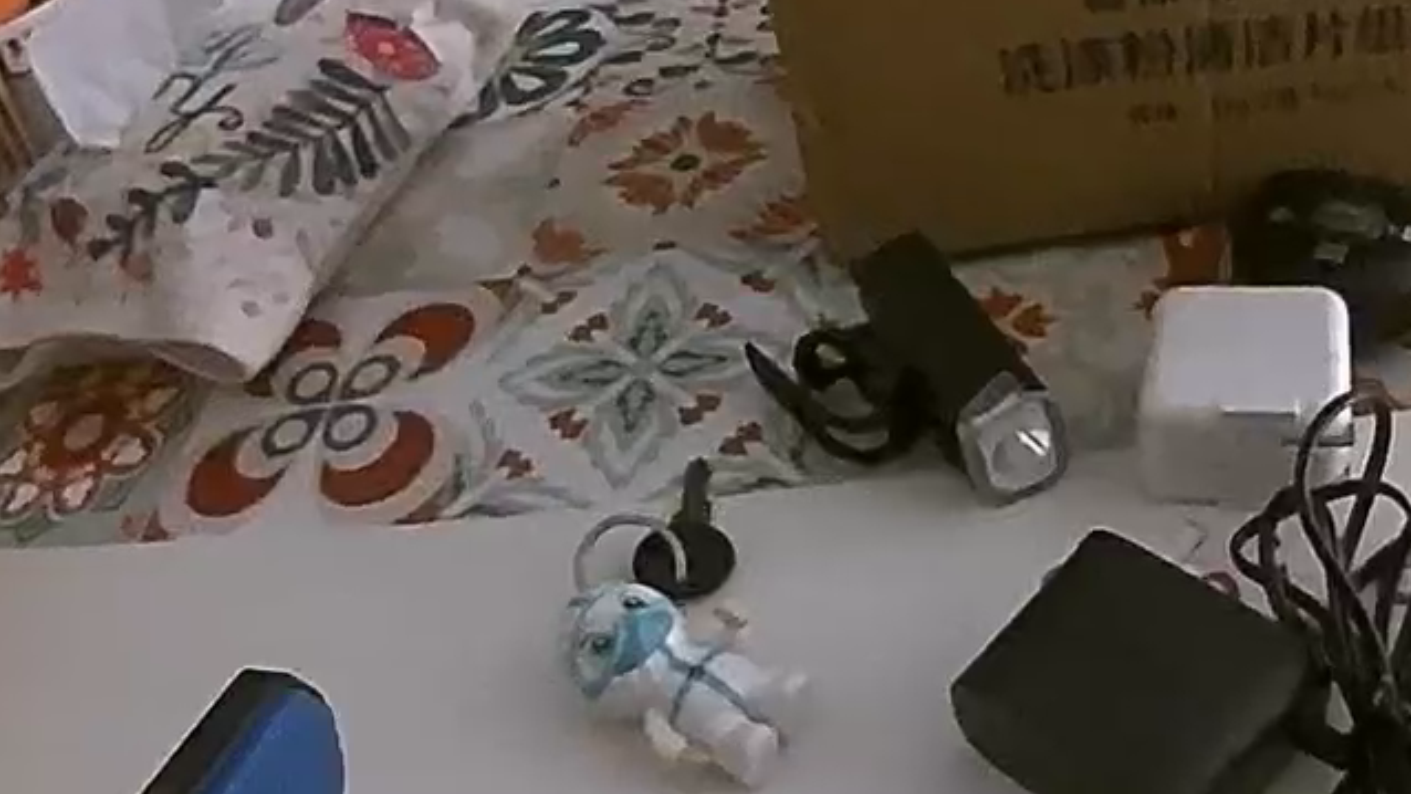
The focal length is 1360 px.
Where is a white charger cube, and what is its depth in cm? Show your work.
Pixel: (1244, 388)
Opposite edges: (1241, 510), (1248, 288)
Size in the image = √((1248 - 1241)² + (510 - 288)²) = 222 px
Physical size ≈ 4.8 cm
Depth = focal length · physical size / size in the image = 1360 · 4.8 / 222 = 29.4 cm
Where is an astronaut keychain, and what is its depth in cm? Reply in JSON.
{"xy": [686, 675], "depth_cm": 24.7}
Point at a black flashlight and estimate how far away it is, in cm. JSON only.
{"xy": [952, 377], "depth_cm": 29.1}
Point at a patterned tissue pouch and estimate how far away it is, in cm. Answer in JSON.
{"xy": [233, 189], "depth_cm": 36.3}
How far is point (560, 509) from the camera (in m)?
0.312
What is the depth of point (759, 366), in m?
0.327
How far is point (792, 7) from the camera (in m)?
0.317
